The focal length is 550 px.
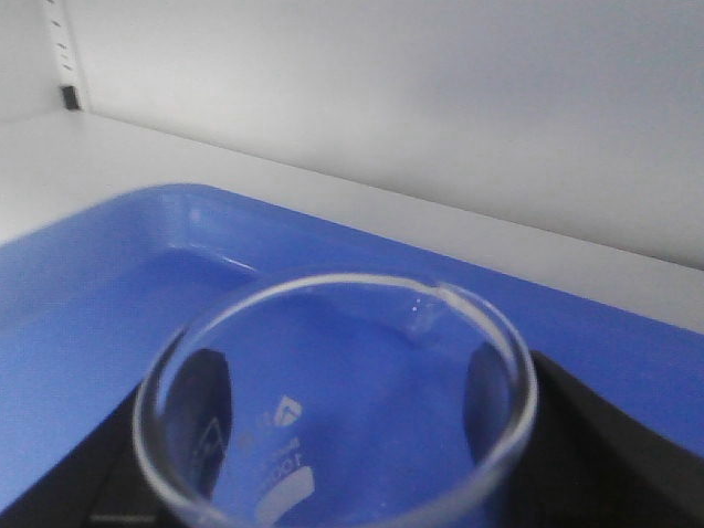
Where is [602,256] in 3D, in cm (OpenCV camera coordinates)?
(13.6, -0.4, 29.9)

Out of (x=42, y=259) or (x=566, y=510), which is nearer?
(x=566, y=510)

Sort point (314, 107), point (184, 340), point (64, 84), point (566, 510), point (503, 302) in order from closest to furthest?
point (566, 510) < point (184, 340) < point (503, 302) < point (314, 107) < point (64, 84)

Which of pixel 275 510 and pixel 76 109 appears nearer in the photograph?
pixel 275 510

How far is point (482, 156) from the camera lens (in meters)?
0.34

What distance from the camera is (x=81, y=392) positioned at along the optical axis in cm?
22.1

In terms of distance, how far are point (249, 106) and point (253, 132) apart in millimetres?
20

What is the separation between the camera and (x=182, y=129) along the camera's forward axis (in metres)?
0.46

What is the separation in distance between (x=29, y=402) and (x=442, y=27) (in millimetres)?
276

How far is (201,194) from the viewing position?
29.1 centimetres

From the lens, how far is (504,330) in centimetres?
10.3

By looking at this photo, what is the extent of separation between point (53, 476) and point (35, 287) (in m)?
0.20

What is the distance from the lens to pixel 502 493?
0.08 m

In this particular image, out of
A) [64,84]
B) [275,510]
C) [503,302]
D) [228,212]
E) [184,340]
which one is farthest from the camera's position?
[64,84]

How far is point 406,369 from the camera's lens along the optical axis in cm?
22.0

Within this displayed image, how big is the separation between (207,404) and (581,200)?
28.3 centimetres

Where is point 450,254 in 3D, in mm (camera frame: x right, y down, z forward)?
(55, -5, 307)

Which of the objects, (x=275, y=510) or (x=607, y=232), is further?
(x=607, y=232)

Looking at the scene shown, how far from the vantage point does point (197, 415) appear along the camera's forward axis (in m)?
0.10

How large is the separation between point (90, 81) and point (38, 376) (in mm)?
353

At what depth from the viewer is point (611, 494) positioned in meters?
0.07

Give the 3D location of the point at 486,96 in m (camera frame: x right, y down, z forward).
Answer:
(0.079, -0.098, 0.319)

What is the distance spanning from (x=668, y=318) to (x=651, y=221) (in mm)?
74
